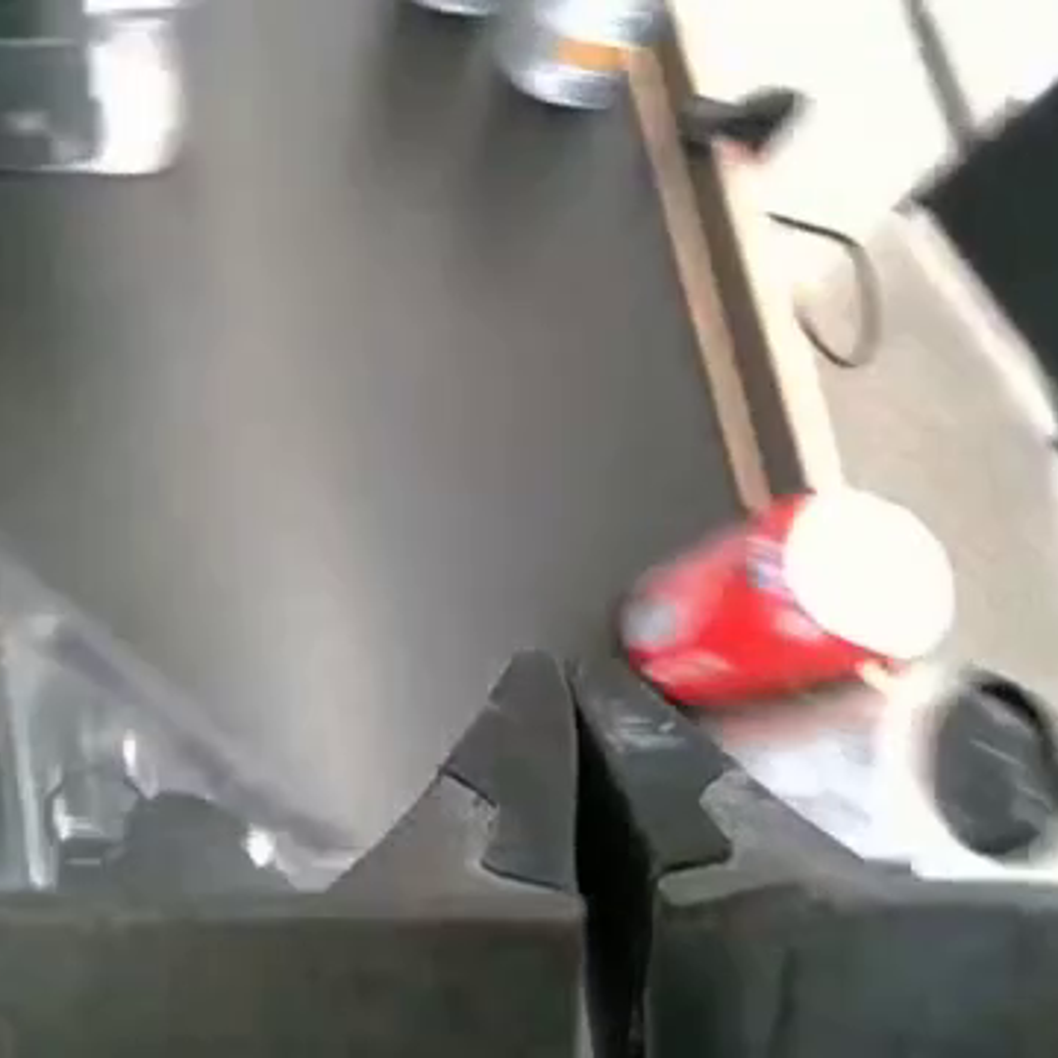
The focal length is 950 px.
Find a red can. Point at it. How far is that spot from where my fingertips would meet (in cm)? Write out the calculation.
Where the fingertips would meet: at (545, 694), depth: about 10.9 cm
Red can: at (809, 592), depth: about 31.3 cm
Ahead = object depth - fingertip depth = 31.3 - 10.9 = 20.4 cm
Right of the fingertips: about 10.7 cm
Down from the fingertips: about 0.1 cm
Total distance = sqrt(ahead^2 + right^2 + down^2) = sqrt(20.4^2 + 10.7^2 + 0.1^2) = 23.0 cm
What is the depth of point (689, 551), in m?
0.449
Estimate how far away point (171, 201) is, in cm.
42.4
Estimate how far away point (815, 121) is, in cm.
176.6
